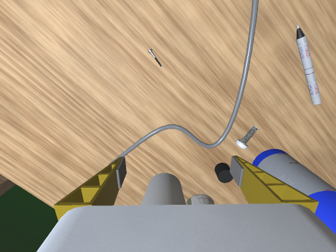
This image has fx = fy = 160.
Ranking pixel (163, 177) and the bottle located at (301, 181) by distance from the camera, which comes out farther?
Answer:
pixel (163, 177)
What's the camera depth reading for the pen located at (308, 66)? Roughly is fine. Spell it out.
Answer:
twenty-one centimetres
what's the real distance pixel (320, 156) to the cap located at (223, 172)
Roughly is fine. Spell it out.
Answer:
seventeen centimetres
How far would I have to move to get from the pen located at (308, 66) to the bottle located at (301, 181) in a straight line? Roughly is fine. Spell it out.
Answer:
fifteen centimetres
